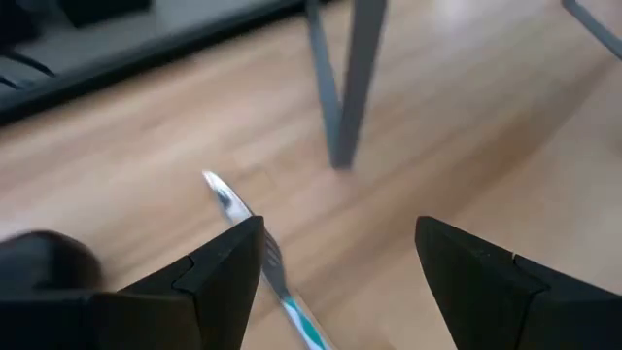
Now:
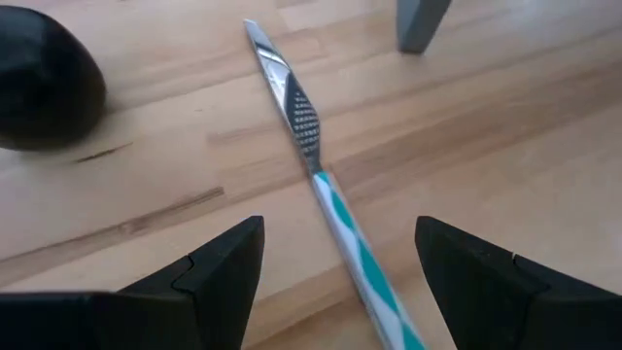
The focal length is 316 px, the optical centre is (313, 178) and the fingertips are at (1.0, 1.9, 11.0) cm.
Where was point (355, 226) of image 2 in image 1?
[323, 342]
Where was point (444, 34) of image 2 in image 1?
[368, 141]
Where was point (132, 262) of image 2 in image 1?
out of view
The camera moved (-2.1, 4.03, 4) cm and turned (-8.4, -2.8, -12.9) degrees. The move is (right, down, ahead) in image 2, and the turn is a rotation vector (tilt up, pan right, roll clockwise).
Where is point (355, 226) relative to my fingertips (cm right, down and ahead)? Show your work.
In image 1: (323, 342)
Lens distortion: small
With the camera's turn undone = (323, 342) rotated by (8.4, 2.8, 12.9) degrees = (308, 287)
Shift in y = 287 − 226 = 61 px
Pixels from centre = 287 − 178 = 109 px
Depth = (focal length × move down − pixels from centre × move ahead) / shift = (316 × 4.03 − 109 × 4) / 61 = (1273.48 − 436) / 61 = 837.48 / 61 = 13.7 cm
Right of the camera = (x − centre x) × depth / focal length = (355 − 313) × 13.7 / 316 = 1.8 cm
Down from the camera = (y − centre y) × depth / focal length = (226 − 178) × 13.7 / 316 = 2.1 cm
Offset = (right, down, depth) − fingertips = (1.8, 2.1, 13.7) − (1.0, 1.9, 11.0) = (0.8, 0.2, 2.7) cm
If I closed now, would that point be between the fingertips? no
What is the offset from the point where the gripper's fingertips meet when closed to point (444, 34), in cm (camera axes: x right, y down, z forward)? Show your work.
In image 1: (368, 141)
Lens distortion: small
With the camera's turn undone = (368, 141) rotated by (8.4, 2.8, 12.9) degrees = (398, 108)
Shift in y = 108 − 34 = 74 px
Pixels from centre = 108 − 178 = -70 px
Depth = (focal length × move down − pixels from centre × move ahead) / shift = (316 × 4.03 − (-70) × 4) / 74 = (1273.48 − (-280)) / 74 = 1553.48 / 74 = 21.0 cm
Right of the camera ≈ 8.8 cm
Down from the camera ≈ -9.6 cm
Offset = (right, down, depth) − fingertips = (8.8, -9.6, 21.0) − (1.0, 1.9, 11.0) = (7.8, -11.5, 10.0) cm
If I closed now, would that point be between the fingertips? no
